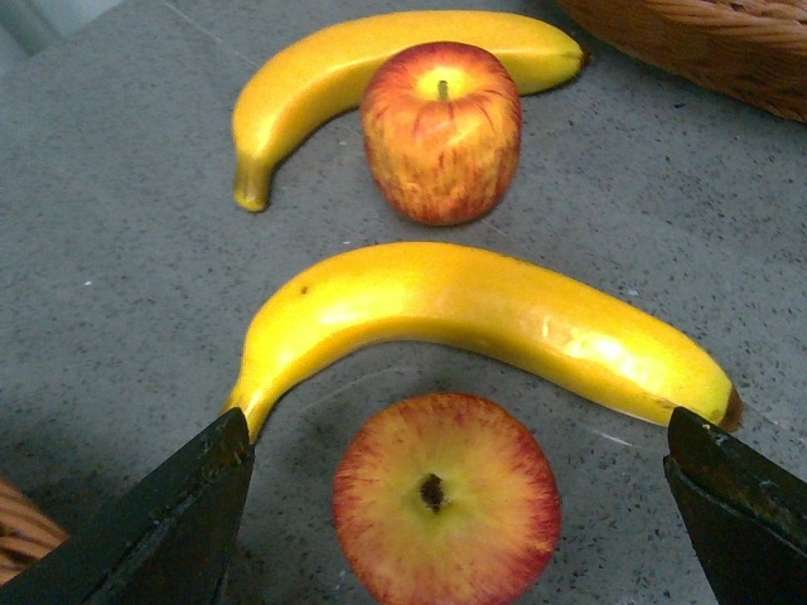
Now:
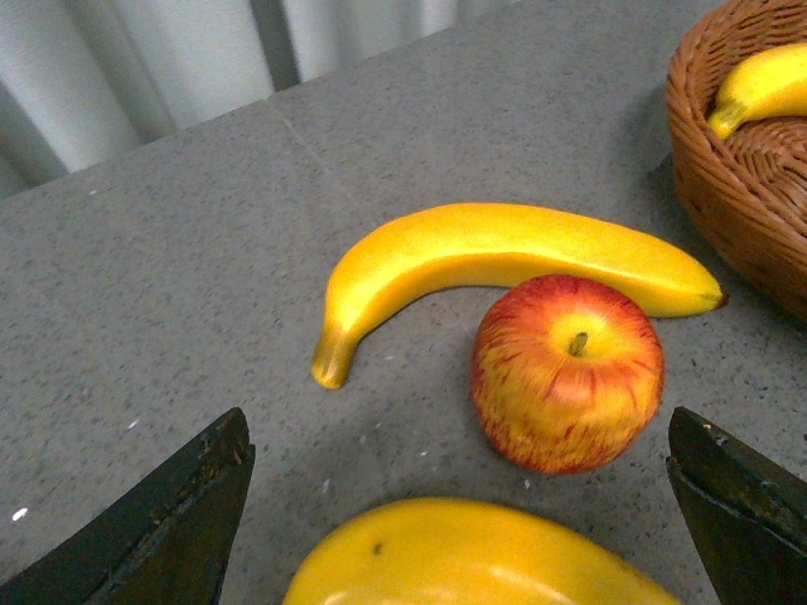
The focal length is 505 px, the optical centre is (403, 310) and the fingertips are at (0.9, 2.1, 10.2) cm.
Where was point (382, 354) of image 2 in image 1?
[297, 177]
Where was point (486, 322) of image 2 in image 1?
[362, 96]
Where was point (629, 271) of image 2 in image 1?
[497, 48]
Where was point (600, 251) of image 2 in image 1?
[469, 36]
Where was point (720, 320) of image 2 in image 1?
[592, 85]
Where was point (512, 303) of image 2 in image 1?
[379, 71]
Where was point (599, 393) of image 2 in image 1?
[458, 118]
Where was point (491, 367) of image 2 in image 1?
[370, 128]
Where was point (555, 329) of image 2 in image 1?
[418, 83]
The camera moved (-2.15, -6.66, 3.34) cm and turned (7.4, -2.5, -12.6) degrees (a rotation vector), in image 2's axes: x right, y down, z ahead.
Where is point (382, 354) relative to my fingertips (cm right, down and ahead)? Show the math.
In image 1: (297, 177)
Lens distortion: small
With the camera's turn undone = (297, 177) rotated by (-7.4, 2.5, 12.6) degrees = (346, 228)
Shift in y = 228 - 354 = -126 px
Pixels from centre = 228 - 310 = -82 px
Depth = (focal length × move down - pixels from centre × move ahead) / shift = (505 × (-6.66) - (-82) × 3.34) / (-126) = (-3363.3 - (-273.88)) / (-126) = -3089.42 / (-126) = 24.5 cm
Right of the camera = (x - centre x) × depth / focal length = (382 - 403) × 24.5 / 505 = -1.0 cm
Down from the camera = (y - centre y) × depth / focal length = (354 - 310) × 24.5 / 505 = 2.1 cm
Offset = (right, down, depth) - fingertips = (-1.0, 2.1, 24.5) - (0.9, 2.1, 10.2) = (-1.9, 0.0, 14.3) cm
Between the fingers? no
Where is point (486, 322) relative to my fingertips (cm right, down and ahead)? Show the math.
In image 1: (362, 96)
Lens distortion: small
With the camera's turn undone = (362, 96) rotated by (-7.4, 2.5, 12.6) degrees = (424, 168)
Shift in y = 168 - 322 = -154 px
Pixels from centre = 168 - 310 = -142 px
Depth = (focal length × move down - pixels from centre × move ahead) / shift = (505 × (-6.66) - (-142) × 3.34) / (-154) = (-3363.3 - (-474.28)) / (-154) = -2889.02 / (-154) = 18.8 cm
Right of the camera = (x - centre x) × depth / focal length = (486 - 403) × 18.8 / 505 = 3.1 cm
Down from the camera = (y - centre y) × depth / focal length = (322 - 310) × 18.8 / 505 = 0.4 cm
Offset = (right, down, depth) - fingertips = (3.1, 0.4, 18.8) - (0.9, 2.1, 10.2) = (2.2, -1.7, 8.6) cm
Between the fingers? no
